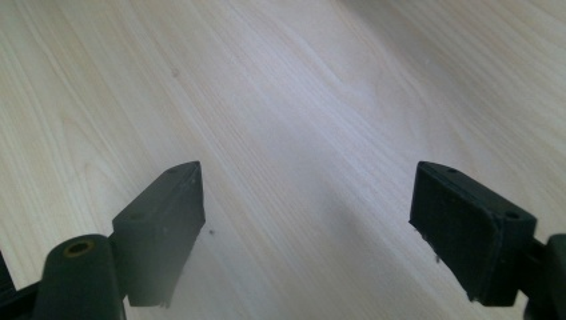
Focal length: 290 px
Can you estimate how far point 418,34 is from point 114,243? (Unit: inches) 7.7 in
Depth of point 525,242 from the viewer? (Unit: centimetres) 6.7 cm
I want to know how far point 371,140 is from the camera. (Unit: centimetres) 16.8 cm
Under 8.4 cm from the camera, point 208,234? nope
